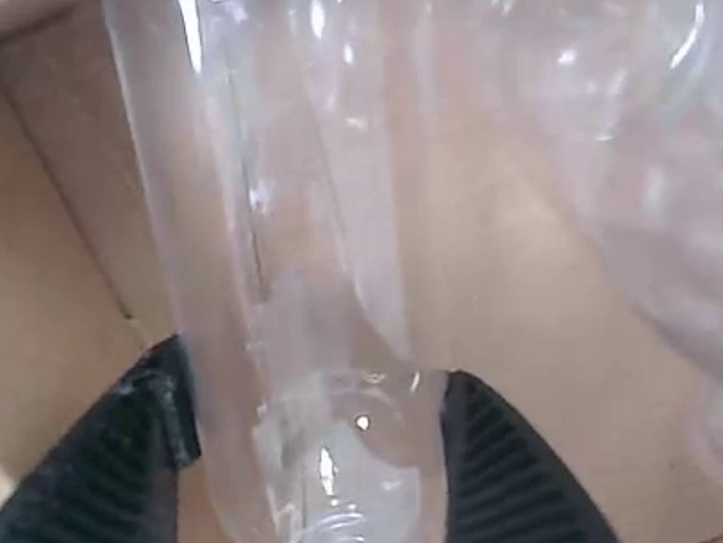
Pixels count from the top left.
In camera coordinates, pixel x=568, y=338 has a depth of 16 centimetres.
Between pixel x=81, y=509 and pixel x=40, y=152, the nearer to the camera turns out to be pixel x=81, y=509.
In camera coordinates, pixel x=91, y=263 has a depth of 16 centimetres.
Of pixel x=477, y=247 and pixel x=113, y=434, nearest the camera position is pixel x=113, y=434.
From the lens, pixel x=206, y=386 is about 14 centimetres away.
